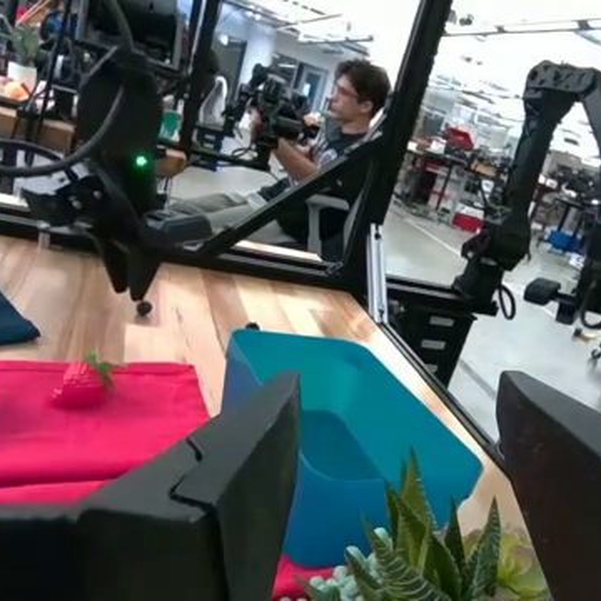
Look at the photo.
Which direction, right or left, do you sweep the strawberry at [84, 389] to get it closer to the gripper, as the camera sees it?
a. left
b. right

b. right

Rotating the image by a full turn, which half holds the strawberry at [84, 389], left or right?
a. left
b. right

a. left

